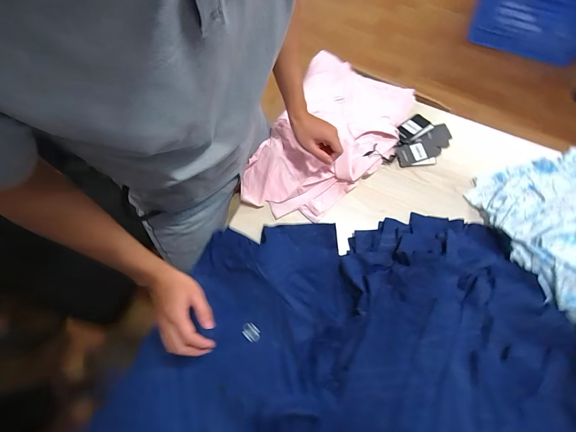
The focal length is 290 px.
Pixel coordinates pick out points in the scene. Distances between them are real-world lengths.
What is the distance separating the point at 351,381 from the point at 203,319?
278 millimetres

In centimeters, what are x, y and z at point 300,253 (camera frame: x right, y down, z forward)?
(2.6, 8.2, 64.7)

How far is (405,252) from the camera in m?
0.590

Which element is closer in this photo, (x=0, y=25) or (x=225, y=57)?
(x=0, y=25)

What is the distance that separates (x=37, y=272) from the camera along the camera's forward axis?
82.2 centimetres

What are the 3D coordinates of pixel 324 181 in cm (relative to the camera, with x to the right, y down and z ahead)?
(8.5, -8.1, 68.1)

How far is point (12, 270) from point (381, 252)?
93.5 cm

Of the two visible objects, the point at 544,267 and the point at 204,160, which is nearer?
the point at 204,160

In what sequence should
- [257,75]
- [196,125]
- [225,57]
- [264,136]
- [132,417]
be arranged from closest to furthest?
[225,57] → [196,125] → [257,75] → [132,417] → [264,136]

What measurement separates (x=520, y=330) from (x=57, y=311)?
1.104 meters

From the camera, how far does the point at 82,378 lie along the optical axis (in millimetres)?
1207

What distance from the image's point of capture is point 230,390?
1.743ft

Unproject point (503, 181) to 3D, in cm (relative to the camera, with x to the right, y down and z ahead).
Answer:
(48.8, -7.8, 66.5)

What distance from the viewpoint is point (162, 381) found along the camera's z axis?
563mm

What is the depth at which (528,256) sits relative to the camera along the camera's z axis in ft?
1.955

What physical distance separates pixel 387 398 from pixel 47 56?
590 mm

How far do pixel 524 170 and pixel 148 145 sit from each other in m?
0.756

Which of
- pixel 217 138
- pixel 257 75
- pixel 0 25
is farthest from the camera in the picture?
pixel 217 138

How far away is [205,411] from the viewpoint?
0.529 m

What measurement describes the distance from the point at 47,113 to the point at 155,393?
54.2 centimetres

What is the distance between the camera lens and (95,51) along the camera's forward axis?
210 millimetres

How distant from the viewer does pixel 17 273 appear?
77.9 centimetres

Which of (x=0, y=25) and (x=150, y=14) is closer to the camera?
(x=0, y=25)
